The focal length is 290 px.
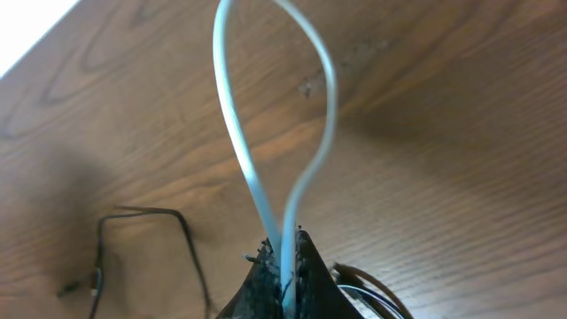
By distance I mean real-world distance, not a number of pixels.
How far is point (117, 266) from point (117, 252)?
0.016m

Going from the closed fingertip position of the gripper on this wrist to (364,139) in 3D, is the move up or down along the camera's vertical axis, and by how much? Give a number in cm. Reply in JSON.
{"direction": "up", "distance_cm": 5.0}

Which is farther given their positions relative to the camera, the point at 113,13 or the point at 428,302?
the point at 113,13

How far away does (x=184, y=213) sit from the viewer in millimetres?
295

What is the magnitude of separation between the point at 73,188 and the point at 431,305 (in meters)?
0.413

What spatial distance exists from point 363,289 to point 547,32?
222 millimetres

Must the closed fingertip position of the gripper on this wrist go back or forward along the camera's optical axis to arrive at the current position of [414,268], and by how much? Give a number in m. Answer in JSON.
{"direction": "forward", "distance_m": 0.114}

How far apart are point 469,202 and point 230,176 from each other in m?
0.197

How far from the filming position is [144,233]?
31.2 cm

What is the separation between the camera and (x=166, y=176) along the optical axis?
1.016 ft

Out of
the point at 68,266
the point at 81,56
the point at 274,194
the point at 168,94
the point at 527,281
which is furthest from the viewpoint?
the point at 81,56

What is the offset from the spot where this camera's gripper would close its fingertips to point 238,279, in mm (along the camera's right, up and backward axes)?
(-38, -76, -168)

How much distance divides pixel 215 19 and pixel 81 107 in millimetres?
224

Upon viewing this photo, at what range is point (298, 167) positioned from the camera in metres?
0.253

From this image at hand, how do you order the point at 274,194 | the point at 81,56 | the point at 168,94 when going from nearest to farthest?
the point at 274,194, the point at 168,94, the point at 81,56

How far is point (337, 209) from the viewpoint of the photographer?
0.772ft

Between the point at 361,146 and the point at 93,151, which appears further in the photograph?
the point at 93,151

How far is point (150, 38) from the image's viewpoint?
341 millimetres

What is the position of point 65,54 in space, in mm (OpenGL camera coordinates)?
(-305, 147, -402)

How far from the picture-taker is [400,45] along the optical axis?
0.231 metres

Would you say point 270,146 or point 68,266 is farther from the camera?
point 68,266

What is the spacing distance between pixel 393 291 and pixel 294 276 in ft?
0.568

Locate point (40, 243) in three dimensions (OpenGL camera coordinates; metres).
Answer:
(-0.322, -0.114, -0.381)

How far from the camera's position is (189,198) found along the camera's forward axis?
0.968 ft

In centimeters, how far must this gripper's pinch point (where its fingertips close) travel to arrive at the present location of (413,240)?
15.4

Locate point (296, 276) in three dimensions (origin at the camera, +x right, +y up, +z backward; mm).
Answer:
(4, -31, -74)

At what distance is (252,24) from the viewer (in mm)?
288
